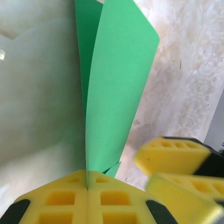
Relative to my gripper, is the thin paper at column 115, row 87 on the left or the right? right
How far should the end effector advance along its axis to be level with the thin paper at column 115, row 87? 4.3cm
